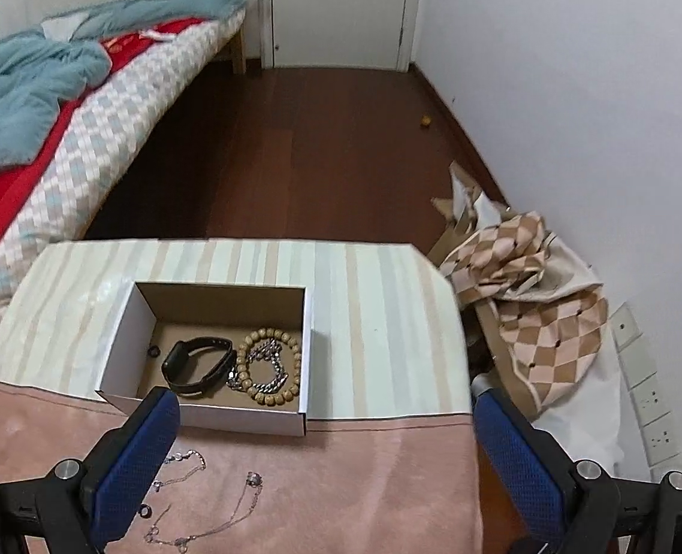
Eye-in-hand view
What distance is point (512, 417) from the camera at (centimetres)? 8.7 centimetres
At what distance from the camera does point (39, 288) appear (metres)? 0.383 metres
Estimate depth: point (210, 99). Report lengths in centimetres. 171.6 centimetres
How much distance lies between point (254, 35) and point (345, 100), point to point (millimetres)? 788 millimetres
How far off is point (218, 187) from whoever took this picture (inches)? 48.2 inches
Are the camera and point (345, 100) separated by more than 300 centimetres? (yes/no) No
